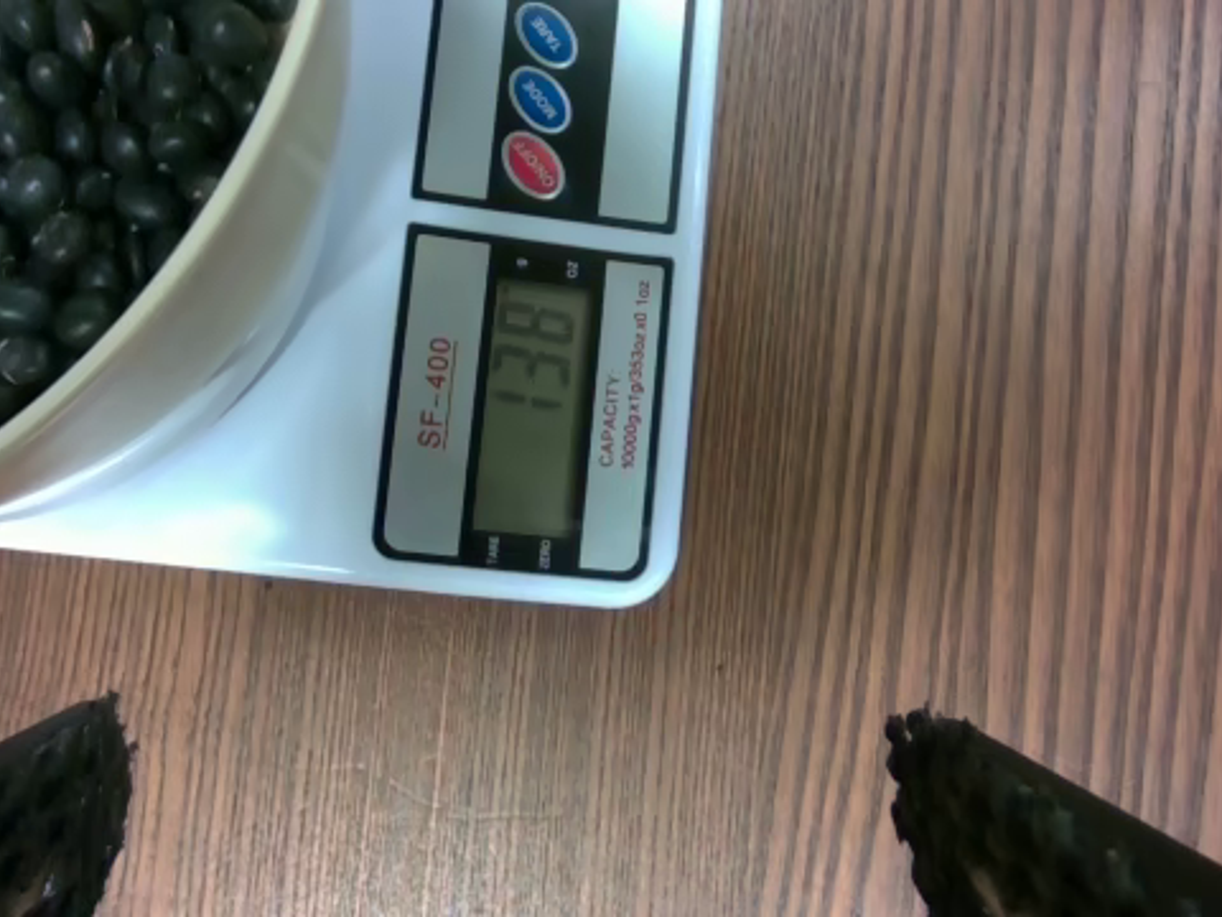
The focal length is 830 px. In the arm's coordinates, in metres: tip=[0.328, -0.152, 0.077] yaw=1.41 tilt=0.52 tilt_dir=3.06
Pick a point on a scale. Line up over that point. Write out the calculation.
Scale: pixel (446, 447)
Spot straight below the gripper: (545, 640)
Error right in the picture ≈ -0.020 m
Error up in the picture ≈ 0.041 m
Picture right, in the arm's axes = (cos(yaw), sin(yaw)) = (cos(1.41), sin(1.41)) = (0.160, 0.987)
Picture up, in the arm's axes = (-sin(yaw), cos(yaw)) = (-0.987, 0.160)
Move = error right · picture right + error up · picture up = -0.020 · (0.160, 0.987) + 0.041 · (-0.987, 0.160) = (-0.044, -0.013) m
New position = tip + move = (0.328, -0.152) + (-0.044, -0.013) = (0.284, -0.165) m
Length of the move = √((-0.044)² + (-0.013)²) = 0.046 m
Lined up already (within 0.02 m)? 0.046 ≥ 0.02, so no
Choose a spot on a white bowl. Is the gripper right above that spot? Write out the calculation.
White bowl: pixel (215, 306)
Spot straight below the gripper: (545, 640)
Error right in the picture ≈ -0.039 m
Error up in the picture ≈ 0.052 m
Picture right, in the arm's axes = (cos(yaw), sin(yaw)) = (cos(1.41), sin(1.41)) = (0.160, 0.987)
Picture up, in the arm's axes = (-sin(yaw), cos(yaw)) = (-0.987, 0.160)
Move = error right · picture right + error up · picture up = -0.039 · (0.160, 0.987) + 0.052 · (-0.987, 0.160) = (-0.058, -0.030) m
New position = tip + move = (0.328, -0.152) + (-0.058, -0.030) = (0.270, -0.182) m
Length of the move = √((-0.058)² + (-0.030)²) = 0.065 m
Lined up (within 0.02 m)? 0.065 ≥ 0.02, so no
